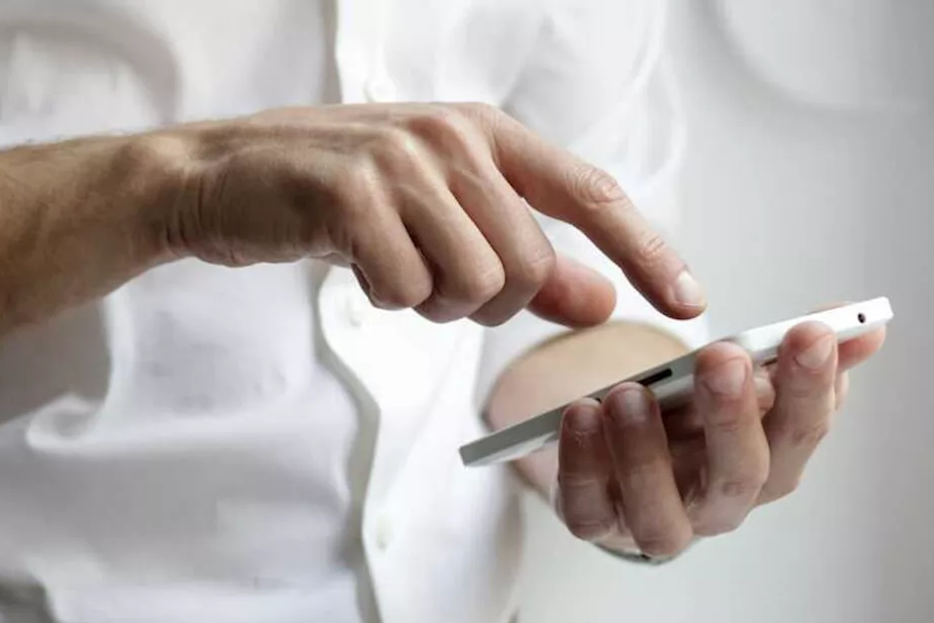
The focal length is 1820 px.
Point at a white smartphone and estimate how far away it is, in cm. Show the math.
Position in the image: (672, 378)
Endpoints: (460, 456), (886, 302)
Apparent span = sqrt((886 - 460)^2 + (456 - 302)^2) = 453 px
True span ≈ 14.0 cm
Depth = focal length * true span / apparent span = 1820 * 14.0 / 453 = 56.2 cm
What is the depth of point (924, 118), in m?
0.81
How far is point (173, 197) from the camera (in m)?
0.54
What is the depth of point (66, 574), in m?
0.65
